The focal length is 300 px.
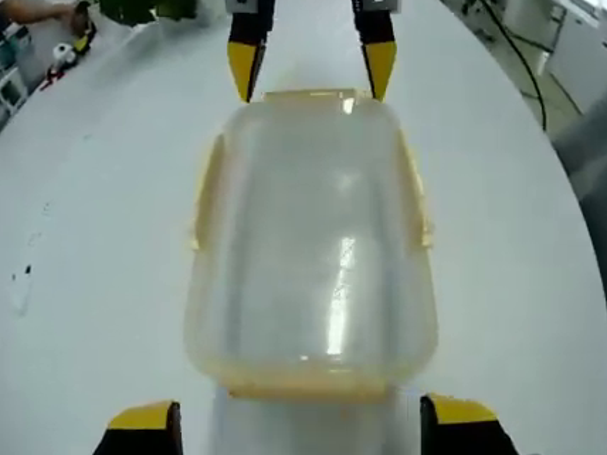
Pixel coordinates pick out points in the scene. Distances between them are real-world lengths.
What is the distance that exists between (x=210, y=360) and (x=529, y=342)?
228 mm

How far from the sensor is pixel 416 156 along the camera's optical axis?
254 mm

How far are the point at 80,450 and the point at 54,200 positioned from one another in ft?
0.943

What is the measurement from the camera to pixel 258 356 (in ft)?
0.581

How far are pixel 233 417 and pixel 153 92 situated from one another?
41.5cm

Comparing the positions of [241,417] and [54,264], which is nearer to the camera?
[241,417]

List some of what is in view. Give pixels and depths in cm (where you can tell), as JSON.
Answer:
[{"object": "white table", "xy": [53, 277], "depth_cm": 22.3}, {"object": "clear plastic container", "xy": [309, 241]}]

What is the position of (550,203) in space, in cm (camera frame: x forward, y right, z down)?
(22.1, 24.1, -3.3)

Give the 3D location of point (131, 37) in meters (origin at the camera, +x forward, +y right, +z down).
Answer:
(0.583, -0.446, -0.520)

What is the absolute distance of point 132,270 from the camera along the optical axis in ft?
0.715

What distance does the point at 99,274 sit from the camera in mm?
219

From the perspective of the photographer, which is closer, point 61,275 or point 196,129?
point 61,275

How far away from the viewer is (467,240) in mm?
208

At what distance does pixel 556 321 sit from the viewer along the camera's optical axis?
16.6cm

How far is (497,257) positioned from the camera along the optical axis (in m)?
0.199

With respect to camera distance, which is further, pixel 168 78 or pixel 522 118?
pixel 168 78

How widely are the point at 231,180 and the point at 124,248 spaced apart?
0.113m

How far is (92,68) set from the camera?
0.514 meters
